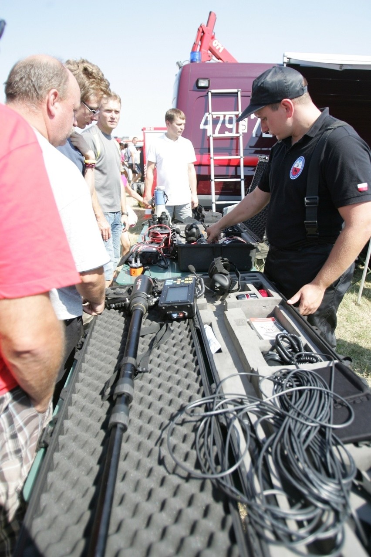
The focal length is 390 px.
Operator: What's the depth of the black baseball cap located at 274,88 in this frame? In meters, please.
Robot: Estimated at 1.461 m.
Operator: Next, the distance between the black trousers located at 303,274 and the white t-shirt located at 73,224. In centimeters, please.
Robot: I get 94.6 cm.
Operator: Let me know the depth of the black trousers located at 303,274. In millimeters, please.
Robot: Its depth is about 1590 mm.
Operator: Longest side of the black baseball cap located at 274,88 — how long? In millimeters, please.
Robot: Somewhere around 297 mm.
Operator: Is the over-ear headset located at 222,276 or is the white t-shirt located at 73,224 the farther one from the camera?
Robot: Probably the over-ear headset.
